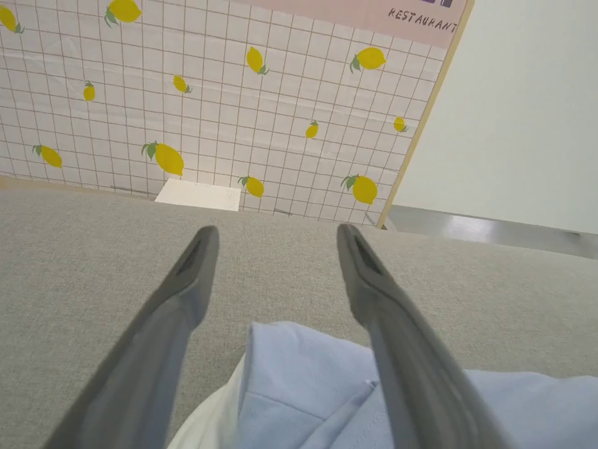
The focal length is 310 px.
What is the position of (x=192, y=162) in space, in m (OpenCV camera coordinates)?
(-0.310, -0.181, 0.843)

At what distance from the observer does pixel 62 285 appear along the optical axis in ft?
0.77

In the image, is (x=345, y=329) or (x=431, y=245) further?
(x=431, y=245)

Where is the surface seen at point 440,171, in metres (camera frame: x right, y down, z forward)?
(0.511, -0.195, 1.152)

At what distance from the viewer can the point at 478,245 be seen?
487mm

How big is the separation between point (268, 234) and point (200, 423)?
8.66 inches

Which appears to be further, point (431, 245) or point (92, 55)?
point (92, 55)

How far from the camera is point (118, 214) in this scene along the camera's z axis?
13.30 inches

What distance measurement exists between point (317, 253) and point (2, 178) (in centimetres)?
103.9

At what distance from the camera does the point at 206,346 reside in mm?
221

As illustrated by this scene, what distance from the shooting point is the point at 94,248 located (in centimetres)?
27.8

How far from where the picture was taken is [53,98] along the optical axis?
27.47 inches

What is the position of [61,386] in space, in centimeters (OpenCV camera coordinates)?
(-14.9, 10.3, 17.3)

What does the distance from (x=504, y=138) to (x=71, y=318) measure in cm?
131.1

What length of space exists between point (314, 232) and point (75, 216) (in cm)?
28.9

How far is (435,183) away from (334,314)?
1039 millimetres

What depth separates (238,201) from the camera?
83.7 cm

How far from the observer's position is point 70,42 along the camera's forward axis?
24.97 inches

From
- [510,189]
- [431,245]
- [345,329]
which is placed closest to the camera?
[345,329]

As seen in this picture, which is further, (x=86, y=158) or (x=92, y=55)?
(x=86, y=158)

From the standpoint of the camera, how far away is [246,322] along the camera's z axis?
24.9 centimetres

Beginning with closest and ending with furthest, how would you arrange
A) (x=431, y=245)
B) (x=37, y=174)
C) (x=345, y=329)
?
(x=345, y=329)
(x=431, y=245)
(x=37, y=174)

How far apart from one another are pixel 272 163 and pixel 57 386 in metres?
0.76
